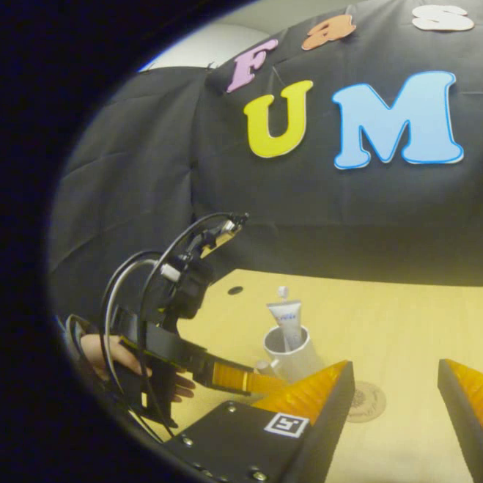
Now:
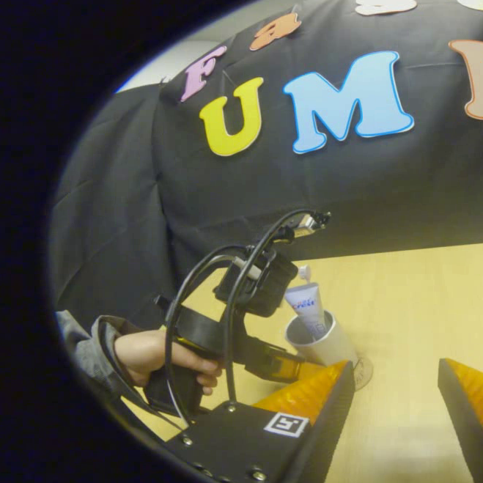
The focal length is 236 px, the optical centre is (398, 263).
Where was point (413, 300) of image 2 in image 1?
[433, 341]
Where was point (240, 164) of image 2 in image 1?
[278, 169]
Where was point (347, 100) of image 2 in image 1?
[397, 120]
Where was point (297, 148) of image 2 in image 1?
[338, 163]
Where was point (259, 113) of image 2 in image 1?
[304, 119]
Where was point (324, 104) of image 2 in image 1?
[372, 120]
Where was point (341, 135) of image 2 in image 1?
[386, 156]
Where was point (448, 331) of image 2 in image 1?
hidden
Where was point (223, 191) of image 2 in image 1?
[256, 193]
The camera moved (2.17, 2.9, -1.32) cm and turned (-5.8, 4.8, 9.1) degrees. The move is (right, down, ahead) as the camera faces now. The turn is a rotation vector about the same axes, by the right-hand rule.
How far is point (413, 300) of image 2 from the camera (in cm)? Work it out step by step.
In image 1: (433, 341)
Lens distortion: too large to triangulate
Depth ≈ 43.7 cm
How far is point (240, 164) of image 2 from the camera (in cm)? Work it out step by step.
In image 1: (278, 169)
Lens distortion: too large to triangulate
Depth ≈ 57.0 cm
